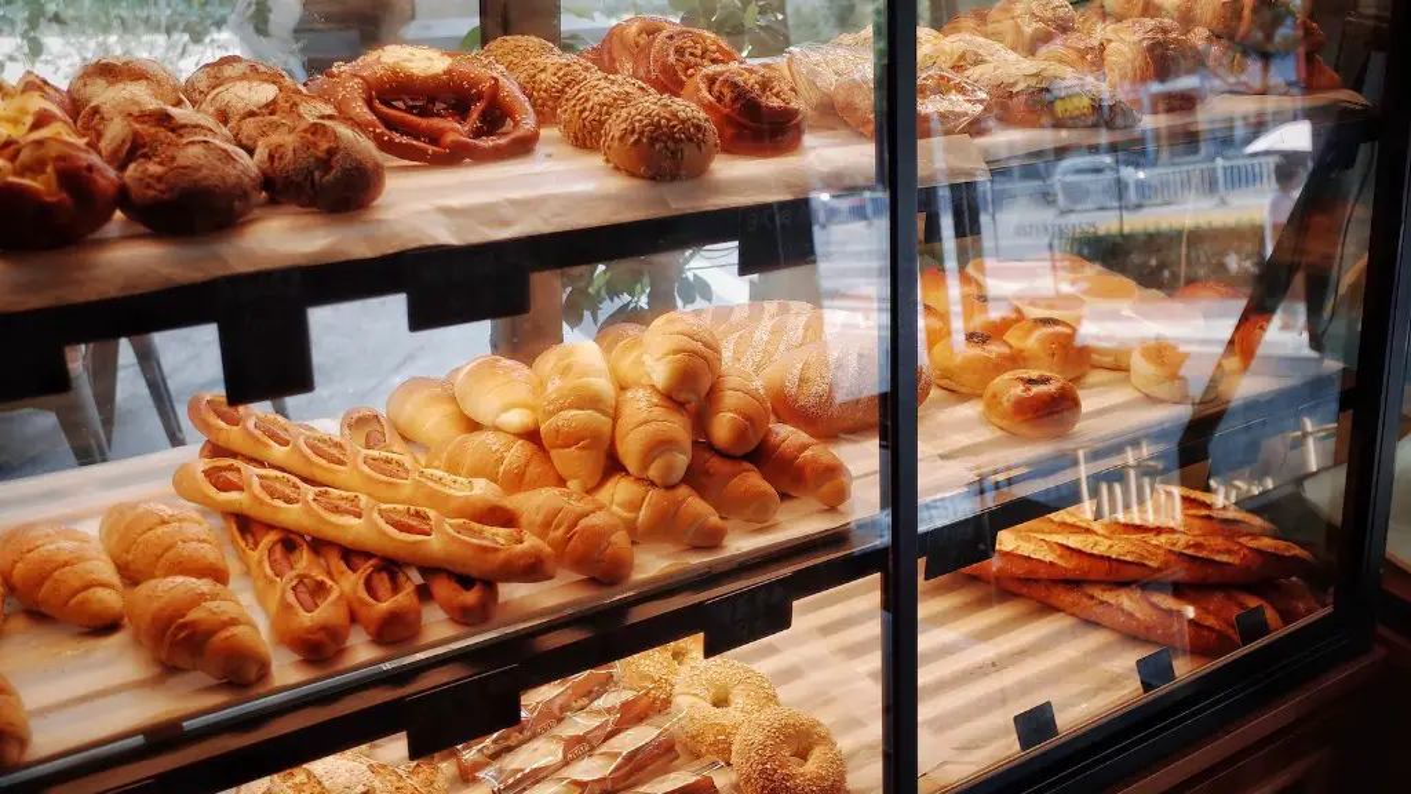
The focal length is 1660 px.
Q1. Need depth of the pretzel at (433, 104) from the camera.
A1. Depth: 134 cm.

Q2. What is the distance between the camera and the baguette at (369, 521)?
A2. It's 126 cm away.

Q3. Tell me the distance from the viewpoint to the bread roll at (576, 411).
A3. Around 137 cm.

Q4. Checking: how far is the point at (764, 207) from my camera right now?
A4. Roughly 132 cm from the viewpoint.

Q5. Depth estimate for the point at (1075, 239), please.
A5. Its depth is about 186 cm.

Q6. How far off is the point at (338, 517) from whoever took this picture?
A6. 127 cm or so.

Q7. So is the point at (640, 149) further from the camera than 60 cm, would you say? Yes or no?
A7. yes

